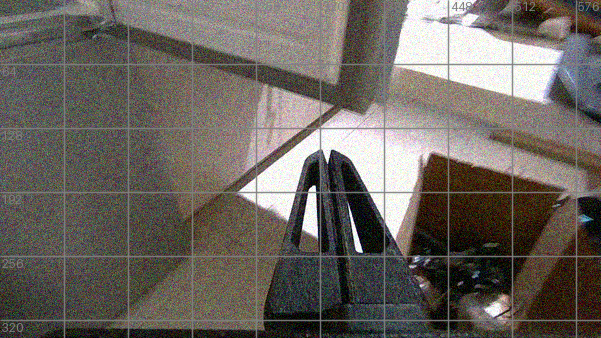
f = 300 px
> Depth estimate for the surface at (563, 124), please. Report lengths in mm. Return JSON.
{"answer_mm": 298}
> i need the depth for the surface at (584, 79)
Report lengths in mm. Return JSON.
{"answer_mm": 318}
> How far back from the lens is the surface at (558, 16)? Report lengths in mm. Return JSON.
{"answer_mm": 487}
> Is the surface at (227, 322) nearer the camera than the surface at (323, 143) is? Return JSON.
{"answer": true}
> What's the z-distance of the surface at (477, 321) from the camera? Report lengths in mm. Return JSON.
{"answer_mm": 829}
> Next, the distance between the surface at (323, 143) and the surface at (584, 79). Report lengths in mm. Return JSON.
{"answer_mm": 1249}
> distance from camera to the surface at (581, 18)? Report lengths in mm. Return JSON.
{"answer_mm": 473}
